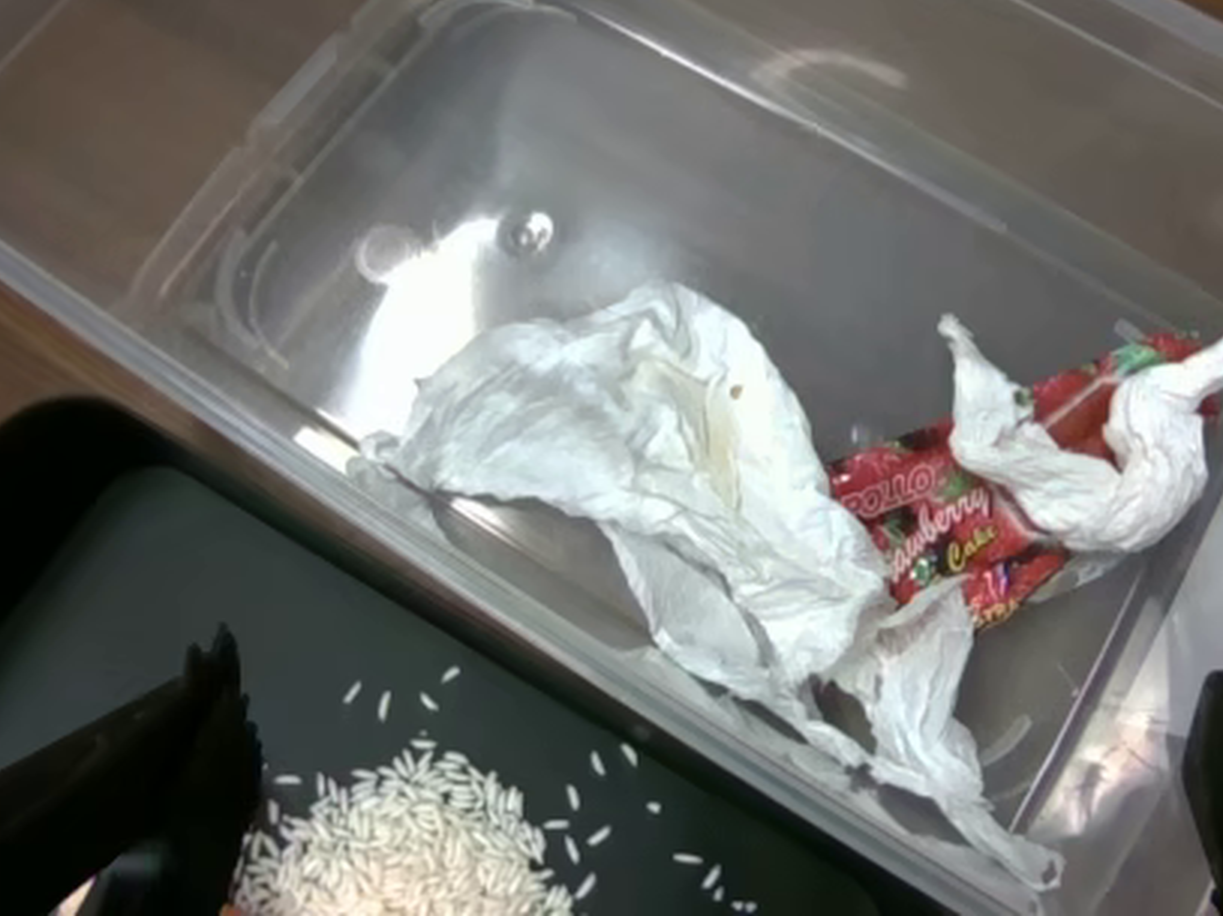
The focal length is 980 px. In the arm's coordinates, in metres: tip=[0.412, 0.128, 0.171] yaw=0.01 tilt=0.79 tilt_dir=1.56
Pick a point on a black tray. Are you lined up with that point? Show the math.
Black tray: pixel (91, 551)
Where the gripper would land if lowered straight down: (708, 717)
Gap right in the picture ≈ -0.175 m
Gap up in the picture ≈ 0.043 m
Picture right, in the arm's axes = (cos(yaw), sin(yaw)) = (cos(0.01), sin(0.01)) = (1.000, 0.010)
Picture up, in the arm's axes = (-sin(yaw), cos(yaw)) = (-0.010, 1.000)
Move = gap right × picture right + gap up × picture up = -0.175 × (1.000, 0.010) + 0.043 × (-0.010, 1.000) = (-0.175, 0.041) m
New position = tip + move = (0.412, 0.128) + (-0.175, 0.041) = (0.237, 0.169) m
Length of the move = √((-0.175)² + 0.041²) = 0.180 m
Lined up (within 0.02 m)? 0.180 ≥ 0.02, so no
